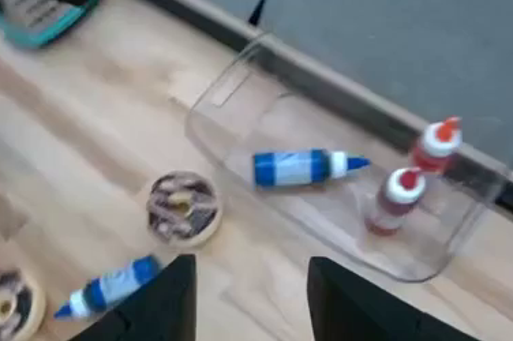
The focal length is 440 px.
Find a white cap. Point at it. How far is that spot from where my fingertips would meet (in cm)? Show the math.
Where the fingertips would meet: at (255, 274), depth ≈ 10.9 cm
White cap: at (404, 195), depth ≈ 36.6 cm
Forward = object depth - fingertip depth = 36.6 - 10.9 = 25.7 cm
Right of the fingertips ≈ 14.9 cm
Down from the fingertips ≈ -2.1 cm
Distance = √(forward² + right² + down²) = √(25.7² + 14.9² + (-2.1)²) = 29.8 cm
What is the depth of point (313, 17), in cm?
170.2
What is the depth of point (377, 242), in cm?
45.5
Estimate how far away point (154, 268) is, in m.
0.448
